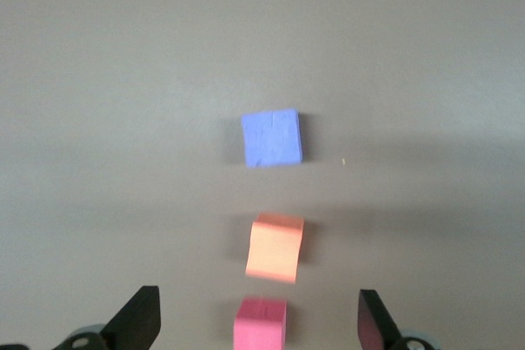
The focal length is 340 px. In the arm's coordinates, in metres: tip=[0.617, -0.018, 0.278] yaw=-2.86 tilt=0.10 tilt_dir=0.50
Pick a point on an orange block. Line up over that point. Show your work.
Orange block: at (276, 234)
Going straight down, the gripper lands at: (295, 205)
Offset right in the picture: about -0.018 m
Offset up in the picture: about -0.023 m
Picture right, in the arm's axes = (cos(yaw), sin(yaw)) = (cos(-2.86), sin(-2.86)) = (-0.961, -0.278)
Picture up, in the arm's axes = (-sin(yaw), cos(yaw)) = (0.278, -0.961)
Move = offset right * picture right + offset up * picture up = -0.018 * (-0.961, -0.278) + (-0.023) * (0.278, -0.961) = (0.011, 0.027) m
New position = tip + move = (0.617, -0.018) + (0.011, 0.027) = (0.628, 0.009) m
Length of the move = sqrt(0.011^2 + 0.027^2) = 0.029 m
Lined up before the move (within 0.02 m)? 0.029 >= 0.02, so no
